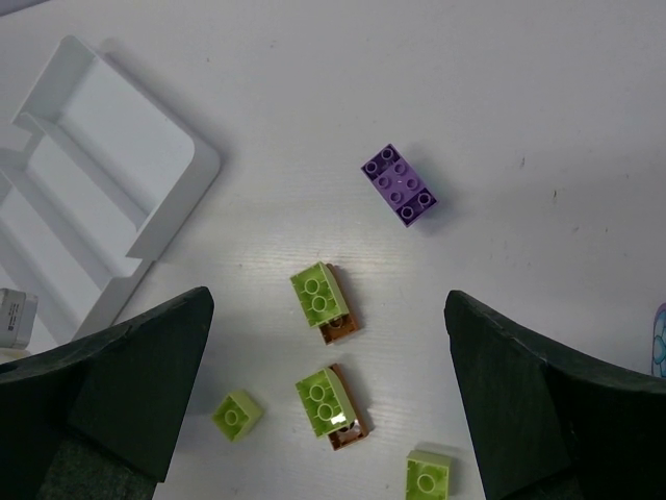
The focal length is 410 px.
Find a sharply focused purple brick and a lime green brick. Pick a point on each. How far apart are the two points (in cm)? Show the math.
Sharply focused purple brick: at (396, 181), depth ≈ 32.0 cm
Lime green brick: at (329, 410), depth ≈ 33.1 cm
Offset in the image plane ≈ 19.1 cm
Depth offset = 33.1 - 32.0 = 1.1 cm
Total distance = sqrt(offset in the image plane^2 + depth offset^2) = sqrt(19.1^2 + 1.1^2) = 19.1 cm
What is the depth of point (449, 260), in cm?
33.5
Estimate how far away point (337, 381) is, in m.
0.334
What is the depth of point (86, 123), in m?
0.499
